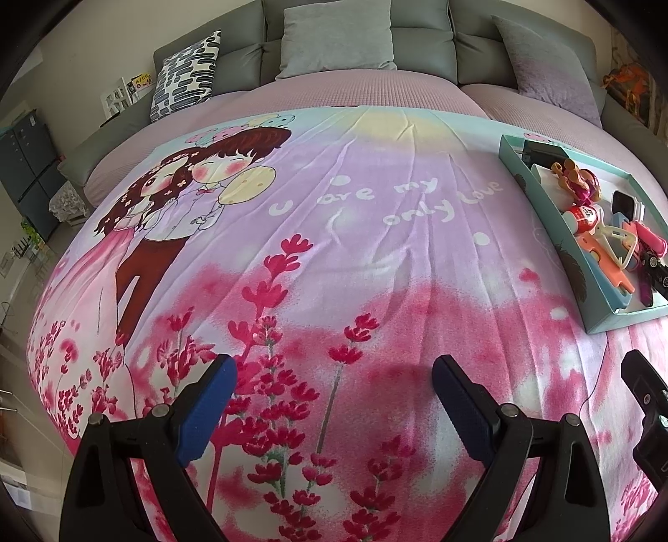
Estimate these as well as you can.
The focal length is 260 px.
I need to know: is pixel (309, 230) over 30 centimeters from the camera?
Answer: No
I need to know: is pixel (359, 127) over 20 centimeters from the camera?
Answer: Yes
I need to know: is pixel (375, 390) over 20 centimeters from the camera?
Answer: No
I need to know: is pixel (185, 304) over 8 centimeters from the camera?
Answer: Yes
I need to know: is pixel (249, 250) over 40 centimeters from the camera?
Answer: No
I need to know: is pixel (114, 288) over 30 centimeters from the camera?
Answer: No
